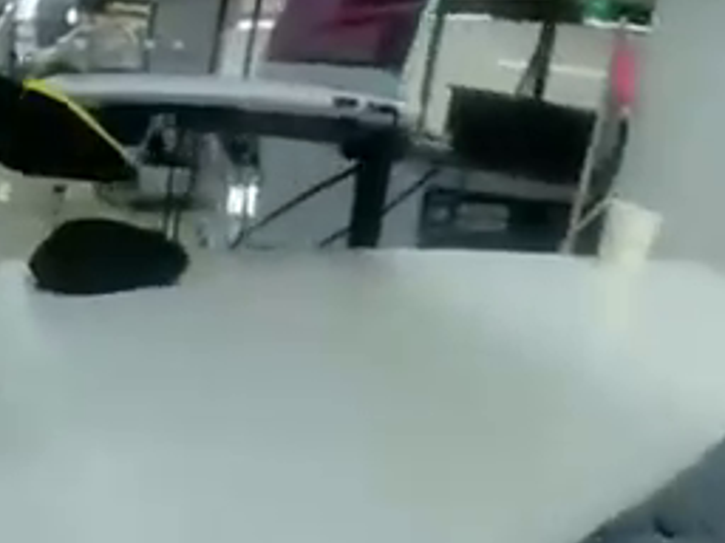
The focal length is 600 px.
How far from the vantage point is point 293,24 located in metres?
0.62

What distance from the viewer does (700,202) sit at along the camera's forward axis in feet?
7.88

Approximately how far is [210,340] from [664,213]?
2688mm

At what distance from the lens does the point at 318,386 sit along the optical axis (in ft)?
0.87

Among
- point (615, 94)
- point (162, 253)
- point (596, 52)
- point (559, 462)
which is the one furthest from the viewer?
point (596, 52)

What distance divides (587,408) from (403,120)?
0.23 m

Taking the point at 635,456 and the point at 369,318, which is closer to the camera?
the point at 635,456

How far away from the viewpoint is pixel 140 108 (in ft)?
1.16

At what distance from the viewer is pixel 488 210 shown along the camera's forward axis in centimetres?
242.0

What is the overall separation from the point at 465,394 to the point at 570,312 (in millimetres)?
224

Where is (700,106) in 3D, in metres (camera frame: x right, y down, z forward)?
(1.524, -0.804, 2.359)

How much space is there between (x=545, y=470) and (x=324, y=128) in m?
0.29

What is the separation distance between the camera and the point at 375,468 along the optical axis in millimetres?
209

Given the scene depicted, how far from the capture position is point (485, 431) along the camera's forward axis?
0.25 m

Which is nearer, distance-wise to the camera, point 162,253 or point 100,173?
point 100,173

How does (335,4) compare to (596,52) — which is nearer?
(335,4)

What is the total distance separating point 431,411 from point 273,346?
88 mm

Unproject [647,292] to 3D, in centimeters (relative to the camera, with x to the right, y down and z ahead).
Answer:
(32.0, 1.7, 62.3)

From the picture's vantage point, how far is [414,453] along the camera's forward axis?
22.3cm

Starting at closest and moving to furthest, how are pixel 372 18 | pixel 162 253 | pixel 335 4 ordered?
pixel 162 253 < pixel 372 18 < pixel 335 4

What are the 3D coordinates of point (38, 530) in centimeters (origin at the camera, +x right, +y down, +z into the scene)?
(-9.4, 7.1, 14.2)

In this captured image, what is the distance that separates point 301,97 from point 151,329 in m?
0.18

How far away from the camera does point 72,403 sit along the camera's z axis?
0.21 metres
